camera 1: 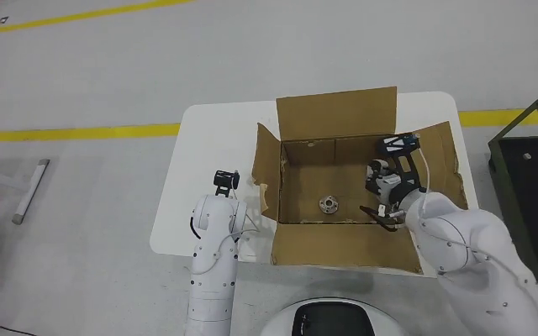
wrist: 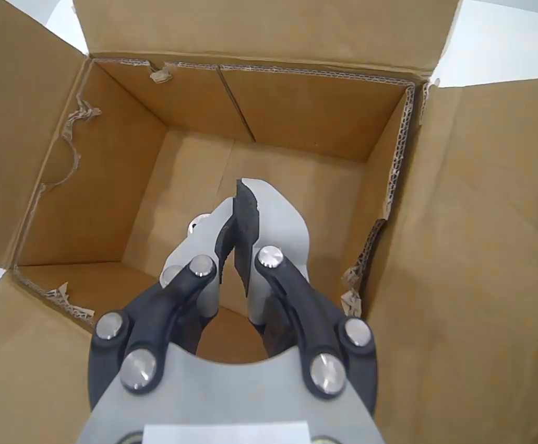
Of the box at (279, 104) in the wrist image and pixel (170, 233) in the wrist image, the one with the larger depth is pixel (170, 233) in the wrist image.
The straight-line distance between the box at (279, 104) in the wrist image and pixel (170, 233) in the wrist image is 23.2 centimeters.
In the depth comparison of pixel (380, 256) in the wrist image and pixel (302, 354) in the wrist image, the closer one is pixel (302, 354) in the wrist image.
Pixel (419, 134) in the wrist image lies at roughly 15.2 centimeters from the camera.
